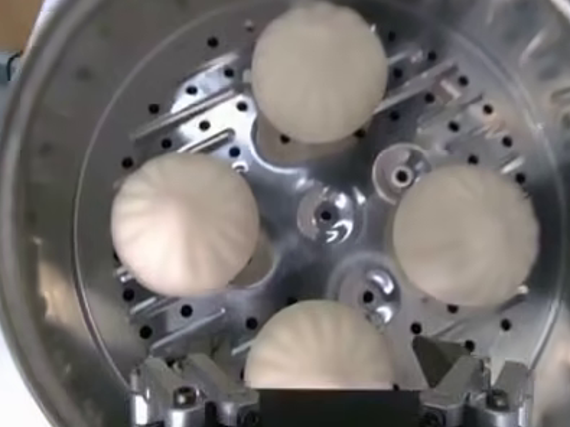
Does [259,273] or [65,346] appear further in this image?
[259,273]

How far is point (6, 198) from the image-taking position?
0.676 ft

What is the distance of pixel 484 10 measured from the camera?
264mm

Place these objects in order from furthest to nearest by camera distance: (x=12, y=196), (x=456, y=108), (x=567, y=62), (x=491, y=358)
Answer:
(x=456, y=108), (x=491, y=358), (x=567, y=62), (x=12, y=196)

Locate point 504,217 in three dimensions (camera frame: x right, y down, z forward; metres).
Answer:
(0.107, 0.002, 0.230)

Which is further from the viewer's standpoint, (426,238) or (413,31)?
(413,31)

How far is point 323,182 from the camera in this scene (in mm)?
278

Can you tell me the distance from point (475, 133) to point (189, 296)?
188 millimetres

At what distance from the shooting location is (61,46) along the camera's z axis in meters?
0.223

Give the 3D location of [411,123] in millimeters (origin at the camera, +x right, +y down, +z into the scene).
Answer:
(75, -53, 283)

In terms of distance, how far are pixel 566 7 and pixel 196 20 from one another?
198mm

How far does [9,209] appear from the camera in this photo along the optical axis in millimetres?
206

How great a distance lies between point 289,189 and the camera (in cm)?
27.8

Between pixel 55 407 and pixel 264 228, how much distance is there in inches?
5.31

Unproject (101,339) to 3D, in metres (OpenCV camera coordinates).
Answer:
(-0.096, 0.067, 0.252)

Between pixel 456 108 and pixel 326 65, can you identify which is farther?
pixel 456 108

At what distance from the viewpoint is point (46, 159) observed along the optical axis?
0.771ft

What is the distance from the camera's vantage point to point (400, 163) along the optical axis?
0.916ft

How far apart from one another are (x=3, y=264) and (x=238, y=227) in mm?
101

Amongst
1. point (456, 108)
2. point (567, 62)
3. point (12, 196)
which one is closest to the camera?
point (12, 196)

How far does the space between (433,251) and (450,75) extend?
0.379ft

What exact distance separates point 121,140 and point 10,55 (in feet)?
3.101

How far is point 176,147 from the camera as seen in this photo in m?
0.283
